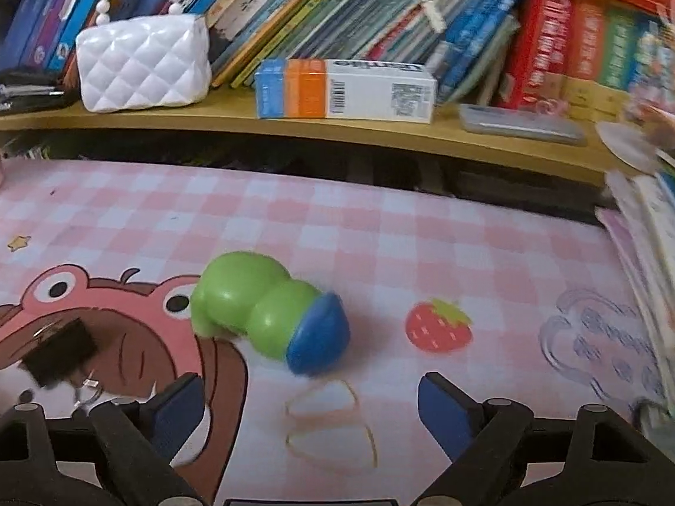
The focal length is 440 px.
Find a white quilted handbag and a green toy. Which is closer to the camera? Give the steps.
White quilted handbag: pixel (142, 62), depth: about 33.5 cm
Green toy: pixel (243, 293), depth: about 19.8 cm
Compare the depths: 19.8 < 33.5
Answer: green toy
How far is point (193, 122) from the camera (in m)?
0.357
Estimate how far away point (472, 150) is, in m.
0.324
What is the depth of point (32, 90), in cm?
39.8
